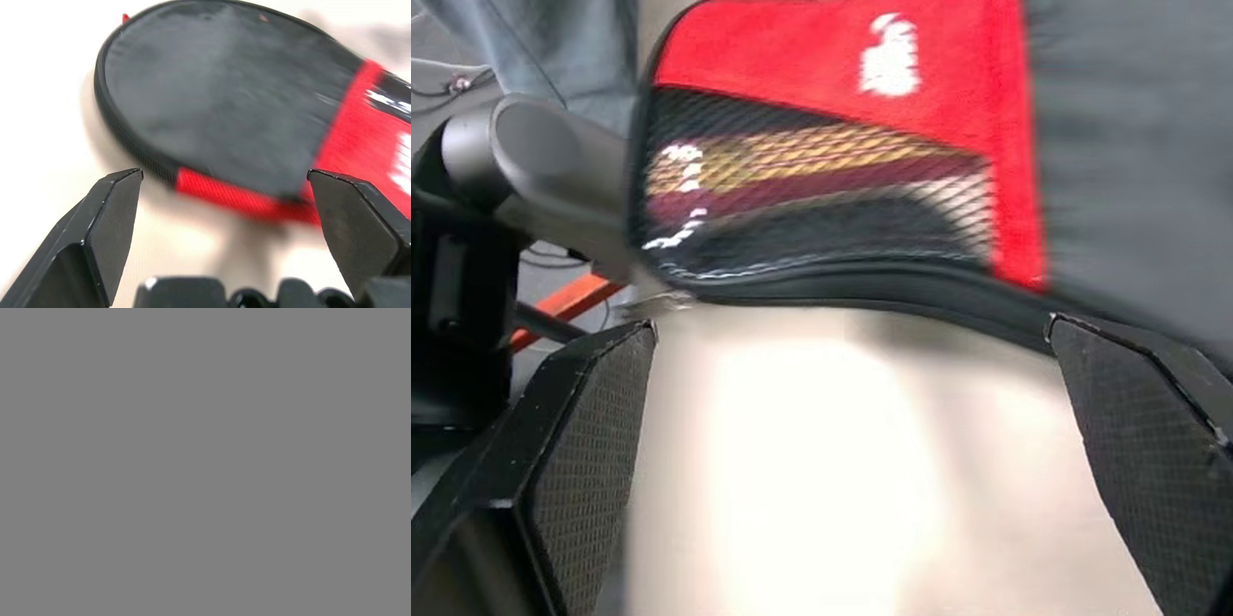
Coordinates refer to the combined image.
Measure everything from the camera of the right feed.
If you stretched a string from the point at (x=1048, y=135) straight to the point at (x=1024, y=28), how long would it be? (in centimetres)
Roughly 4.1 cm.
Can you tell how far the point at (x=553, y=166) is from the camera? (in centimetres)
That's 39.4 cm.
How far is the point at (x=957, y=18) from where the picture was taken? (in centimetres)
Roughly 20.5 cm.
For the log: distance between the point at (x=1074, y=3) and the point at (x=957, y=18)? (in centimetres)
They're about 3.7 cm apart.
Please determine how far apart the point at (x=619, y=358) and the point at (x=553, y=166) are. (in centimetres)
It's about 35.7 cm.
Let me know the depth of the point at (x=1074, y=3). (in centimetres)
Close to 19.9 cm.
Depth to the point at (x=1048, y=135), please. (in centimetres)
Roughly 18.6 cm from the viewpoint.
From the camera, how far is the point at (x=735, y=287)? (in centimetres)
Roughly 18.8 cm from the viewpoint.
